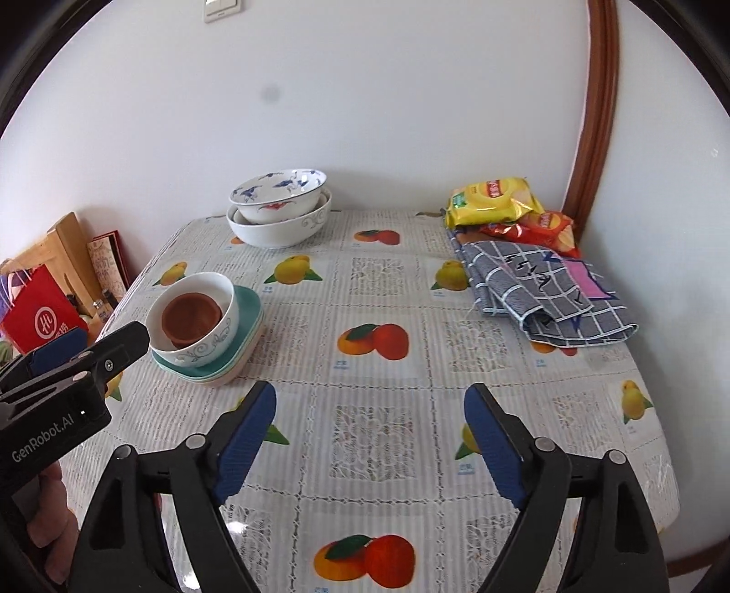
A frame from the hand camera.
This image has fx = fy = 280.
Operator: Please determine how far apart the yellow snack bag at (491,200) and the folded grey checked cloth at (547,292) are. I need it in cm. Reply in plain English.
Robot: Straight-line distance, the yellow snack bag at (491,200) to the folded grey checked cloth at (547,292): 20.1 cm.
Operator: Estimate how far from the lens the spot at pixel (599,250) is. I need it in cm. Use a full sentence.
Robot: Along the camera's viewing axis, the spot at pixel (599,250) is 49.8 cm out.
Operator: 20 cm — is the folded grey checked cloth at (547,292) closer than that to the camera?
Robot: No
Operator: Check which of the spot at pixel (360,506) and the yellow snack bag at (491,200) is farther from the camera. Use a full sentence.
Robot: Ranking the spot at pixel (360,506) and the yellow snack bag at (491,200) by depth, the farther comes out as the yellow snack bag at (491,200).
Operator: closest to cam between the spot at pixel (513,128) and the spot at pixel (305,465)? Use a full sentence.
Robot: Checking the spot at pixel (513,128) against the spot at pixel (305,465), the one with less depth is the spot at pixel (305,465).
